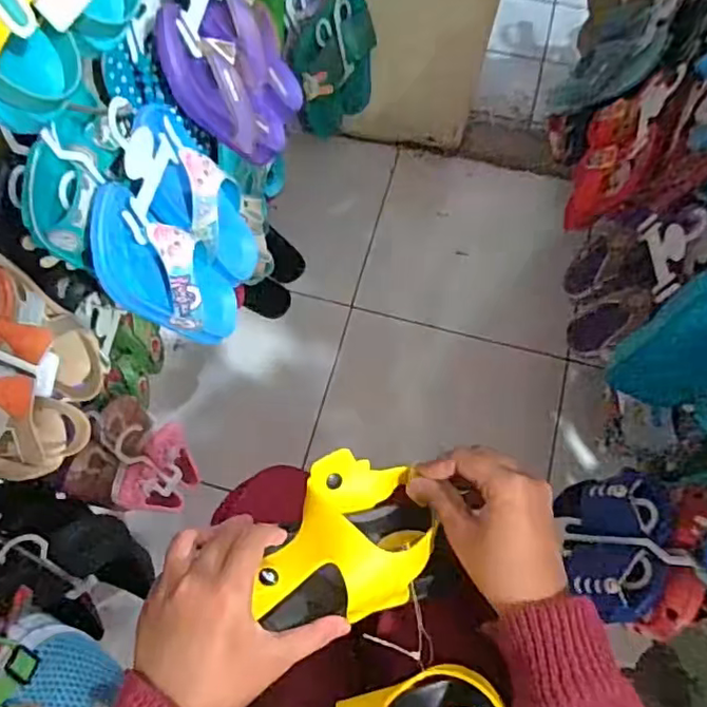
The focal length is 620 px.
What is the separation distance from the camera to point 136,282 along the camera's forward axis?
20.99 inches

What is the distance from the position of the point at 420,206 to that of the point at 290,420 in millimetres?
505

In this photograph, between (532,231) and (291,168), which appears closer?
(291,168)

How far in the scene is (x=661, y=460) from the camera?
0.73 meters

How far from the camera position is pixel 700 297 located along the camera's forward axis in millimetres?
509

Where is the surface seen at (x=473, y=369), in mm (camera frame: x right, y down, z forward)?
(210, 40, 1176)

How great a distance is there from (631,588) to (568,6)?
142.7 centimetres

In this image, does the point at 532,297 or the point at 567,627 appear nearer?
the point at 567,627

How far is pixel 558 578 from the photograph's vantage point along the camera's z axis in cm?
35.4

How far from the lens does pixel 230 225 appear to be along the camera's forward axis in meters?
0.66

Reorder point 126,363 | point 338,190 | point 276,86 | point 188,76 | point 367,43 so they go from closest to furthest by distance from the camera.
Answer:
point 188,76 → point 276,86 → point 126,363 → point 367,43 → point 338,190

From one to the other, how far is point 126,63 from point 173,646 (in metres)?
0.52

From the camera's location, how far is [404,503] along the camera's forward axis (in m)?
0.44

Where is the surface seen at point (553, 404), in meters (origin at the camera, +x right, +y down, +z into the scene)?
(0.341, 0.100, 1.137)

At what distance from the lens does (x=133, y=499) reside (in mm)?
746

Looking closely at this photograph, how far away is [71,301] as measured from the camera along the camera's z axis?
683mm

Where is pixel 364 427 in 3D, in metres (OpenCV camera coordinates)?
(0.012, 0.139, 1.100)

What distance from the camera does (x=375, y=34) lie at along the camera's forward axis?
1.08 m

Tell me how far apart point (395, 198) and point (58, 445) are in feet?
2.96

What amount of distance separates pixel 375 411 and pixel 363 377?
0.07 m

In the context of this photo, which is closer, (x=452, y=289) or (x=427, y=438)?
(x=427, y=438)

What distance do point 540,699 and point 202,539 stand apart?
0.683ft

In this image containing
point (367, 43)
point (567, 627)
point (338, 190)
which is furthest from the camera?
point (338, 190)
